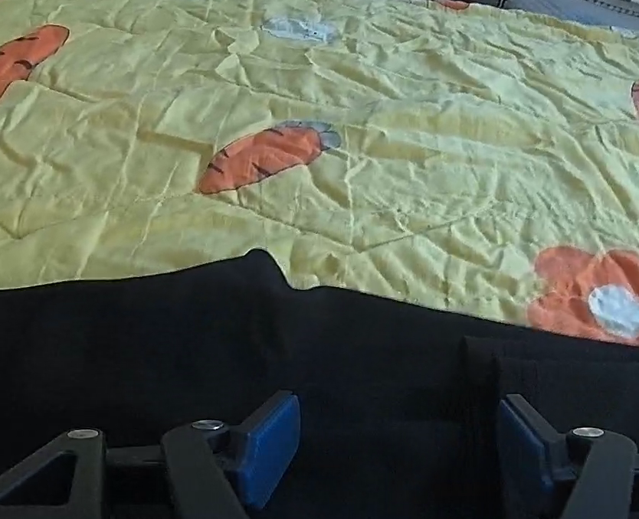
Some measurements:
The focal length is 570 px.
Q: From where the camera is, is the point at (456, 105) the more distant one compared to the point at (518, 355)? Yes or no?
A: Yes.
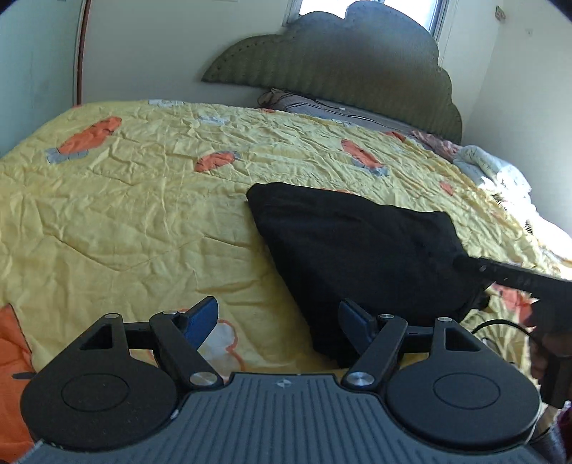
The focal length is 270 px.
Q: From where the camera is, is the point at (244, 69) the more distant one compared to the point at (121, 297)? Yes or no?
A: Yes.
